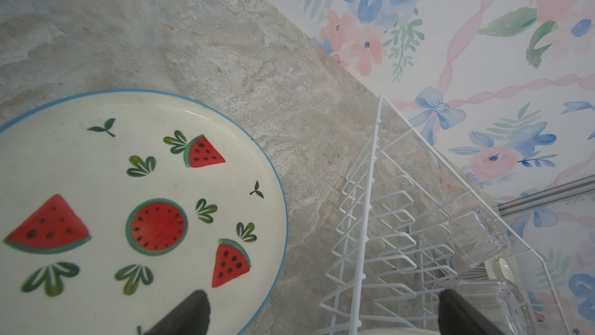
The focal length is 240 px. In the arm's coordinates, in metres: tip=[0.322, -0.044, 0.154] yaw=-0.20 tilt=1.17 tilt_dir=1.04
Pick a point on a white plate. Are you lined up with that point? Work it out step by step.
White plate: pixel (70, 312)
Spot straight below the gripper: (215, 322)
Error right in the image: about -0.086 m
Error up in the image: about 0.002 m
Image right, in the arm's axes = (cos(yaw), sin(yaw)) = (cos(-0.20), sin(-0.20)) = (0.980, -0.199)
Image up, in the arm's axes = (-sin(yaw), cos(yaw)) = (0.199, 0.980)
Move = error right * image right + error up * image up = -0.086 * (0.980, -0.199) + 0.002 * (0.199, 0.980) = (-0.084, 0.019) m
New position = tip + move = (0.322, -0.044) + (-0.084, 0.019) = (0.238, -0.025) m
Distance to move = sqrt((-0.084)^2 + 0.019^2) = 0.086 m
Lined up (within 0.02 m)? 0.086 >= 0.02, so no
